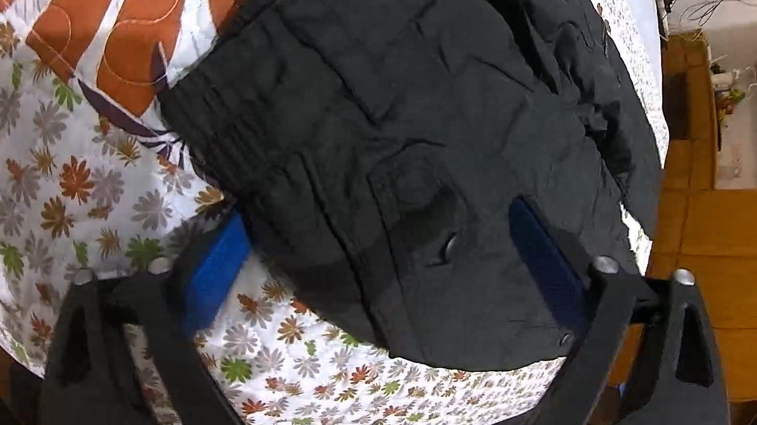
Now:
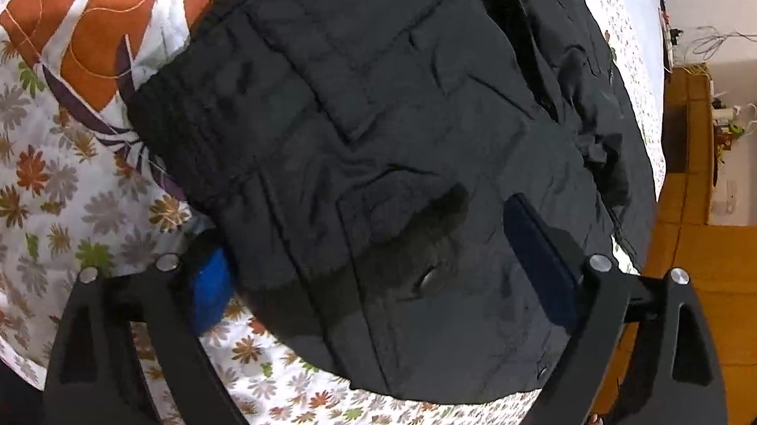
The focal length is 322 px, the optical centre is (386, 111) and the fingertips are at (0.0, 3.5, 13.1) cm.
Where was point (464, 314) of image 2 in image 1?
[486, 278]
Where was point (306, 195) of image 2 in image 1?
[340, 172]
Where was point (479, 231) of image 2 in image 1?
[492, 201]
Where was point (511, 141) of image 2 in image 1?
[515, 115]
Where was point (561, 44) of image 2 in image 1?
[554, 21]
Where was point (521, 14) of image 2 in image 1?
out of view
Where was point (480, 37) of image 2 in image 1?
[474, 20]
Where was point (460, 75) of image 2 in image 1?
[465, 57]
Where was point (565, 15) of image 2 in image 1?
out of view
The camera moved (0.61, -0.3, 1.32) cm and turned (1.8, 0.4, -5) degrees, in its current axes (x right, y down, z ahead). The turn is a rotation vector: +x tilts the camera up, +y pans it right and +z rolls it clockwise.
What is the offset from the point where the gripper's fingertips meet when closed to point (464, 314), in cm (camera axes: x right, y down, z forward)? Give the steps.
In image 1: (486, 278)
Lens distortion: too large to triangulate
Depth by eye ≈ 13.7 cm
Right of the camera ≈ 4.0 cm
Down from the camera ≈ 10.4 cm
Offset = (right, down, depth) − fingertips = (4.0, 10.4, 13.7) − (0.0, 3.5, 13.1) = (4.0, 6.9, 0.6) cm
Between the fingers? no
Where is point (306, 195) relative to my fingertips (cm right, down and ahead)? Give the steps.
In image 1: (340, 172)
Lens distortion: too large to triangulate
Depth by eye ≈ 9.5 cm
Right of the camera ≈ -2.5 cm
Down from the camera ≈ 2.6 cm
Offset = (right, down, depth) − fingertips = (-2.5, 2.6, 9.5) − (0.0, 3.5, 13.1) = (-2.5, -0.9, -3.6) cm
Between the fingers? maybe
